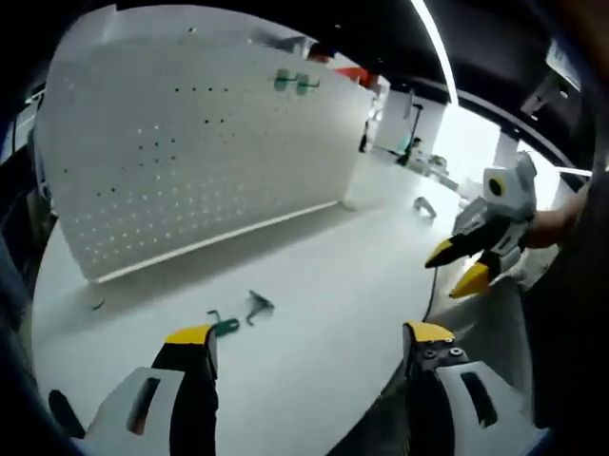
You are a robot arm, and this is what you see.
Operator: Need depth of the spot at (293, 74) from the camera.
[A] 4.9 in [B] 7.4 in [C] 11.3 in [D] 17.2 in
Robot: [C]
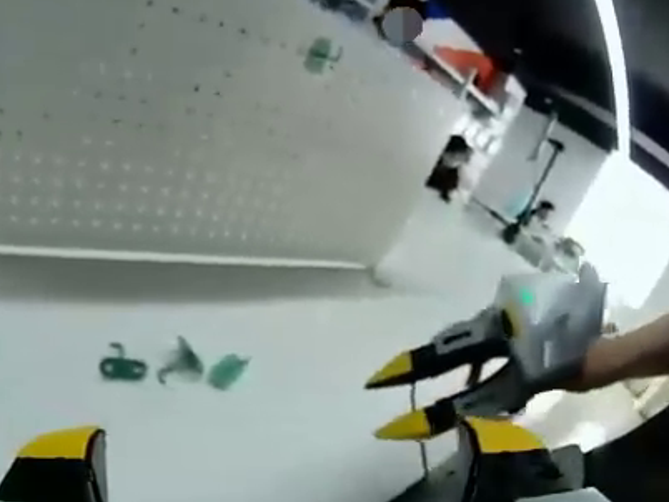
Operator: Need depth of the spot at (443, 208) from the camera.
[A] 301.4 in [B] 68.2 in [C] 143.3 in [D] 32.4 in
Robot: [B]
